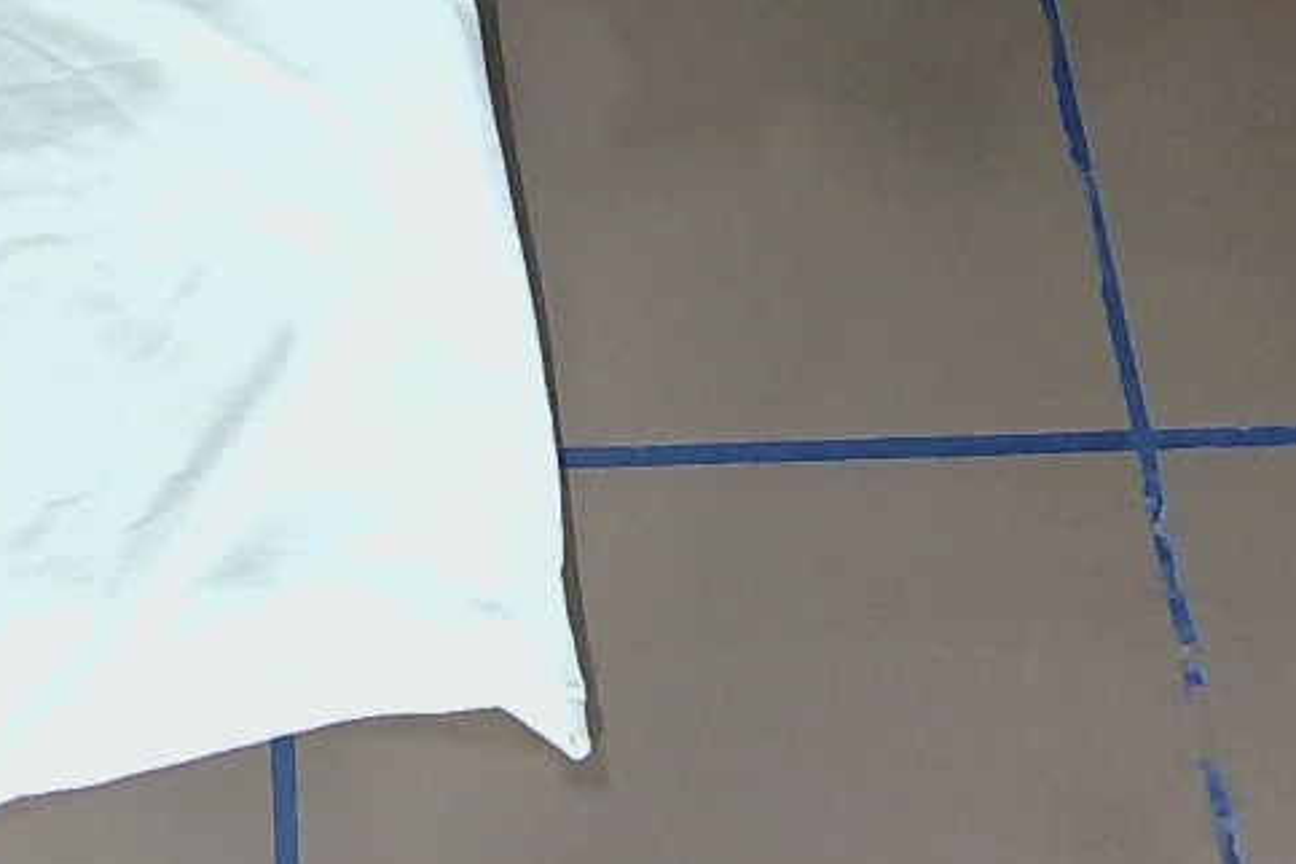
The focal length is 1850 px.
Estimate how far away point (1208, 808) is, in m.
0.786
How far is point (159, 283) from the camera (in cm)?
87.1
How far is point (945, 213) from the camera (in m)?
0.897
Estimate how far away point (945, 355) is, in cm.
87.4
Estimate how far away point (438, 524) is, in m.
0.809
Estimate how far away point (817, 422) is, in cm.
85.2
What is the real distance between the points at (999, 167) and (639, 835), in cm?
37.2
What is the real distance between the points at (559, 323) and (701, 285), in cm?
7.3
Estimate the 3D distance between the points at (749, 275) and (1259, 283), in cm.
24.7
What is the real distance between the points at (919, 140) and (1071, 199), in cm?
7.8
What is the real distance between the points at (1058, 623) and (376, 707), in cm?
30.5
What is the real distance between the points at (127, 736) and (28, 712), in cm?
4.3
